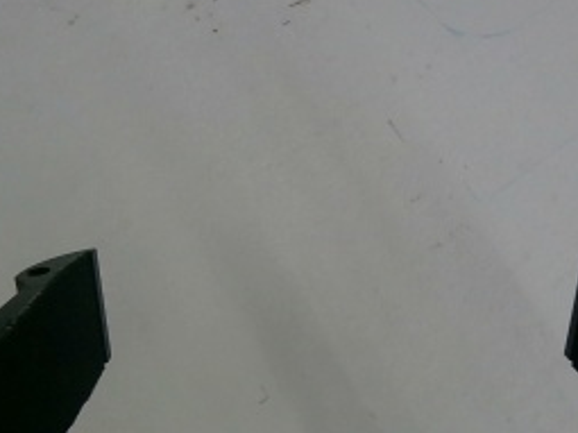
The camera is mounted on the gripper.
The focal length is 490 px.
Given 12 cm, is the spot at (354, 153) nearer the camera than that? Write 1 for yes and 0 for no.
0
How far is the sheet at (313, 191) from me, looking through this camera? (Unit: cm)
~26.2 cm
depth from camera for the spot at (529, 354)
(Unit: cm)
~24.3 cm
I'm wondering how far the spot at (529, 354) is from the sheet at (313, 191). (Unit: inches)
~5.3 in
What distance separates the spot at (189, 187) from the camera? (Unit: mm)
~260 mm
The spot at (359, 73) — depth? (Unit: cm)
~28.1 cm
